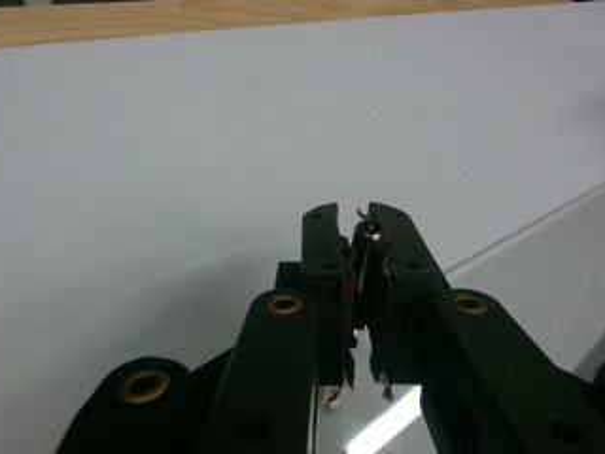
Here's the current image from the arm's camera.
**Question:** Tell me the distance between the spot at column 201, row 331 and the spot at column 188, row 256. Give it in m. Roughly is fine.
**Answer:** Approx. 0.03m.

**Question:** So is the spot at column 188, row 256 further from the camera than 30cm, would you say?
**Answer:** No.

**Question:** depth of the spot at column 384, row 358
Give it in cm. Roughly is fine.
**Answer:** Approx. 8cm.

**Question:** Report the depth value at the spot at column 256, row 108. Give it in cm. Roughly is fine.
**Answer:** Approx. 20cm.

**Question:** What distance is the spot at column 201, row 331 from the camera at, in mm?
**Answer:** Approx. 130mm.

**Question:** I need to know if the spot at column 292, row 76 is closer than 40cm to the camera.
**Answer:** Yes.

